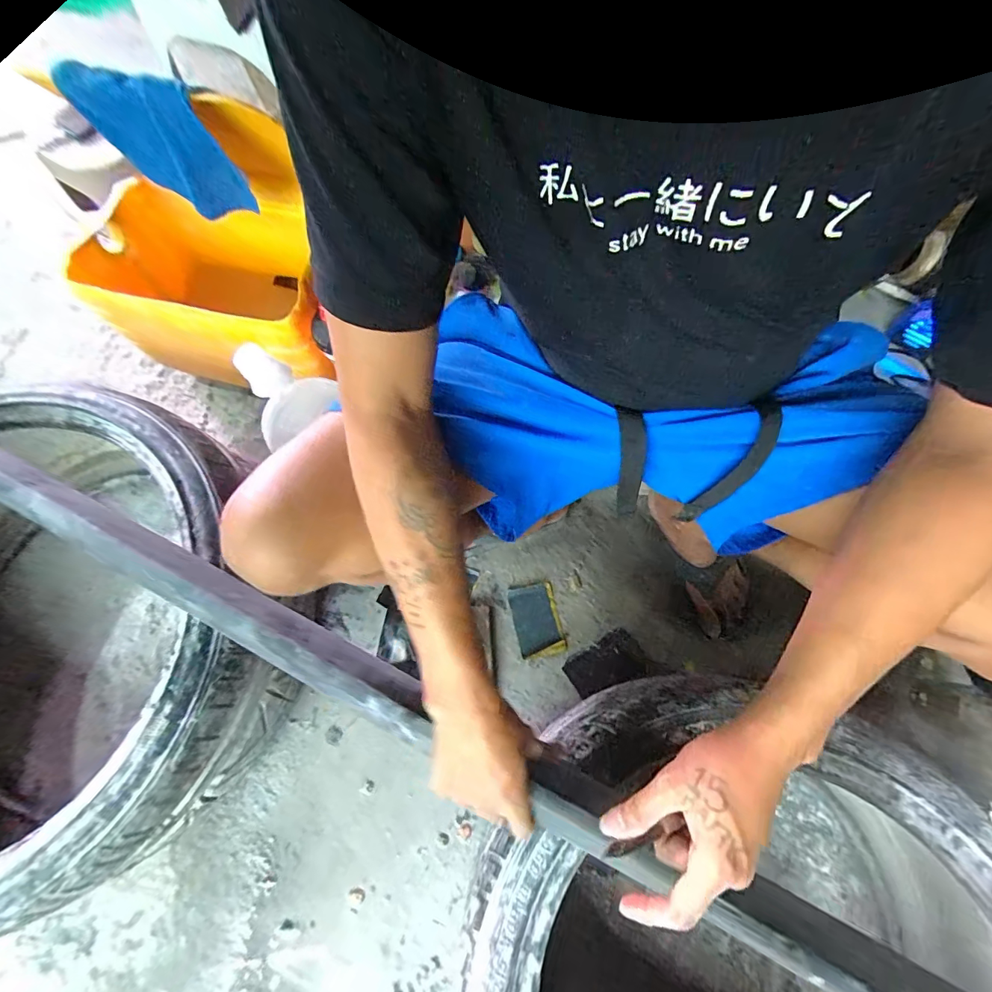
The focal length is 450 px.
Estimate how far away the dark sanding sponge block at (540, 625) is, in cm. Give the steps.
Opposite edges: (527, 584), (545, 656)
Actual size ≈ 12.2 cm
Size in the image = √((545 - 527)² + (656 - 584)²) = 74 px
Distance = focal length · actual size / size in the image = 450 · 12.2 / 74 = 74.2 cm
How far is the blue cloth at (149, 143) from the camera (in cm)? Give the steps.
Opposite edges: (65, 60), (221, 217)
Actual size ≈ 27.1 cm
Size in the image = √((221 - 65)² + (217 - 60)²) = 221 px
Distance = focal length · actual size / size in the image = 450 · 27.1 / 221 = 55.2 cm
